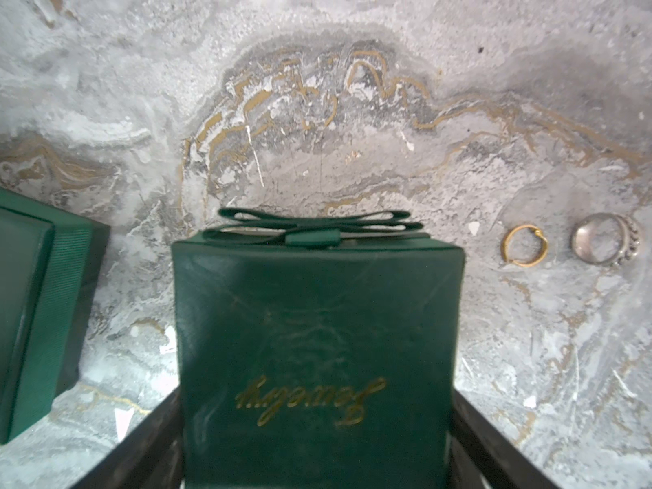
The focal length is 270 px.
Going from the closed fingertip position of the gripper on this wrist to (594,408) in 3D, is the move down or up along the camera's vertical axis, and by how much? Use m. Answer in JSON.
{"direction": "down", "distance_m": 0.027}

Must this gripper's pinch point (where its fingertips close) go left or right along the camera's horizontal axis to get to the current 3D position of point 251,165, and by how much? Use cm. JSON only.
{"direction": "left", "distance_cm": 3.3}

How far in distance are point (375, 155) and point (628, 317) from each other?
14.5cm

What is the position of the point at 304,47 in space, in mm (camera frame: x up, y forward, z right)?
(86, 126, -10)

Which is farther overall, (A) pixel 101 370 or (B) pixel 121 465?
(A) pixel 101 370

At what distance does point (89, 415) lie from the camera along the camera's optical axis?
0.14 m

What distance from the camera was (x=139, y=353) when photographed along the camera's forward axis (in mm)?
136

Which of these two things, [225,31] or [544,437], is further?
[544,437]

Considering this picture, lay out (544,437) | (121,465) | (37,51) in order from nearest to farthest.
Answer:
(121,465), (37,51), (544,437)

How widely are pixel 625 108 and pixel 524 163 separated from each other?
0.05m

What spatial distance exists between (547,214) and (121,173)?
0.21 m

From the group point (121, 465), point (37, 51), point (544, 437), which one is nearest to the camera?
point (121, 465)

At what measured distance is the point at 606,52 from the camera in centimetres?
12.9

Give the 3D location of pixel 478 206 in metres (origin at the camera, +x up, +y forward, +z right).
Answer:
(0.017, 0.134, 0.073)

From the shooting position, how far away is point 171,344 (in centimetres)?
13.5

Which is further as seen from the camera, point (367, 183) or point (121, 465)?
point (367, 183)

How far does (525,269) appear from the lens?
13.7 centimetres

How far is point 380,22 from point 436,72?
0.03 meters

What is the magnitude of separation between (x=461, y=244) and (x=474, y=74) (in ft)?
0.24

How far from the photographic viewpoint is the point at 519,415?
0.470 feet

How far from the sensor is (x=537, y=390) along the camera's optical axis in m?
0.14

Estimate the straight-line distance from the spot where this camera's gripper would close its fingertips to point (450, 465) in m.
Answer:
0.04

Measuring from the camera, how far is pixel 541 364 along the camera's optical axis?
0.14 metres

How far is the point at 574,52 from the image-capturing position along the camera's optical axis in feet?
0.42

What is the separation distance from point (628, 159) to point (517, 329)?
0.09 m

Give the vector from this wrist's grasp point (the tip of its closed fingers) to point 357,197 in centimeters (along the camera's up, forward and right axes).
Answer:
(7.1, 3.6, 1.8)

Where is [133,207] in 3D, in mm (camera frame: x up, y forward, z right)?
(17, 130, -94)
